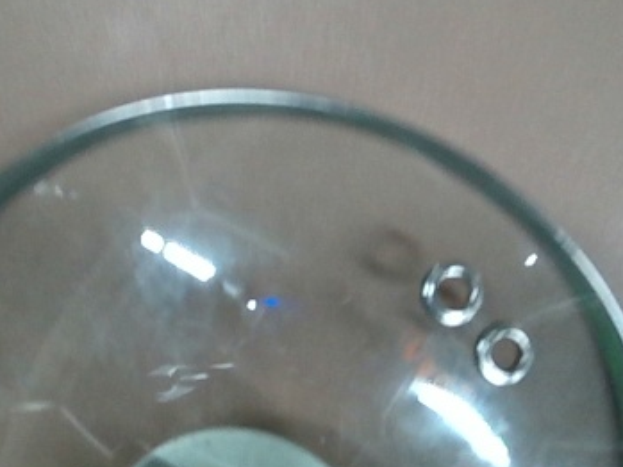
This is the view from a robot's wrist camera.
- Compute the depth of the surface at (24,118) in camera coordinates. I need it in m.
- Around 0.195 m
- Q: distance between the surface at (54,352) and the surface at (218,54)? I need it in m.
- Around 0.102 m
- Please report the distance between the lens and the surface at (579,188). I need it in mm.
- Around 200 mm
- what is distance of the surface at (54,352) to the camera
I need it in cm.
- Around 20.6 cm
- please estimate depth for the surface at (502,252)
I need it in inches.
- Around 7.9 in
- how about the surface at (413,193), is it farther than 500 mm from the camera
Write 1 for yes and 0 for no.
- 0
